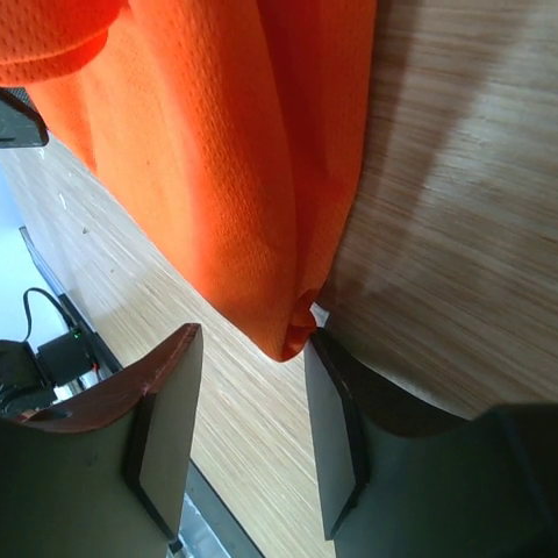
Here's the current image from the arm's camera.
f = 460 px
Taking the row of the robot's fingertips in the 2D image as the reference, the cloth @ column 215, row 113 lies above it.
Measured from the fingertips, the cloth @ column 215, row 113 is 3.2 in away.
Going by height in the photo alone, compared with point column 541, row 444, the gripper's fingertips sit higher.
